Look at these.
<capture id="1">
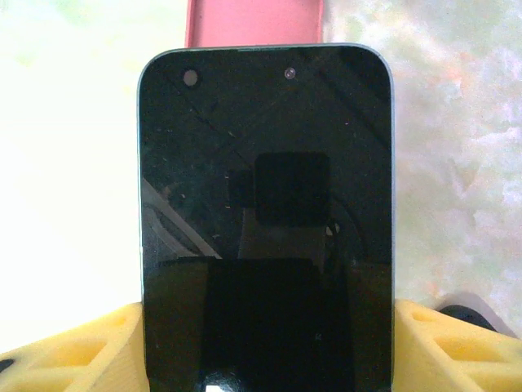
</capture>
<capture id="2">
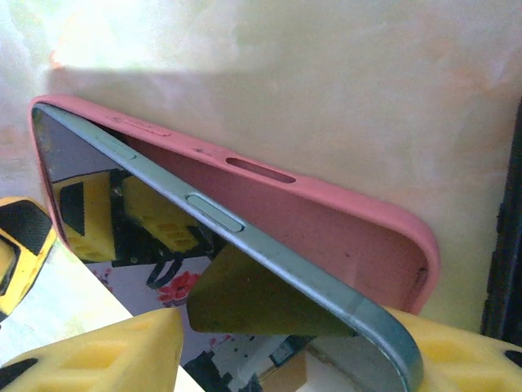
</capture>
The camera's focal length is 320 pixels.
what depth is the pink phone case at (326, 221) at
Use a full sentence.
Seen from the camera, the pink phone case at (326, 221) lies at a depth of 8.9 centimeters.

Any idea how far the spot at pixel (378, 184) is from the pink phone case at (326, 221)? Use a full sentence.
The distance separating the spot at pixel (378, 184) and the pink phone case at (326, 221) is roughly 1.7 centimeters.

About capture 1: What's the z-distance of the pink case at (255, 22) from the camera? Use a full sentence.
The scene depth at the pink case at (255, 22) is 18.2 centimeters.

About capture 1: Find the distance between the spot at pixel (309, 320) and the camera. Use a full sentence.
Looking through the camera, the spot at pixel (309, 320) is about 8.5 centimeters away.

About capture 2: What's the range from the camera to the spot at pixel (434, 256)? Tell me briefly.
The spot at pixel (434, 256) sits 8.1 centimeters from the camera.

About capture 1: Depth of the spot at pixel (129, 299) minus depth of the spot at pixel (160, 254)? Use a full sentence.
The spot at pixel (129, 299) is farther from the camera than the spot at pixel (160, 254) by 8.8 centimeters.

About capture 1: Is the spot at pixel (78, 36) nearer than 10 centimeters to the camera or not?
no

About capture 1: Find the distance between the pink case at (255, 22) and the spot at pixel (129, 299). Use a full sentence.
The pink case at (255, 22) and the spot at pixel (129, 299) are 17.3 centimeters apart.

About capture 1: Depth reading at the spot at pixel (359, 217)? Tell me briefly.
The spot at pixel (359, 217) sits 8.5 centimeters from the camera.

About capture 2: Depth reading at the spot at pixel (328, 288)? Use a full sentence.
The photo places the spot at pixel (328, 288) at a depth of 6.2 centimeters.

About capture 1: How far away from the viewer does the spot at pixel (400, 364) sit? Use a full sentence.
The distance between the lens and the spot at pixel (400, 364) is 8.1 centimeters.

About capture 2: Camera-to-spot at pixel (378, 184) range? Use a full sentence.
The distance between the lens and the spot at pixel (378, 184) is 8.4 centimeters.

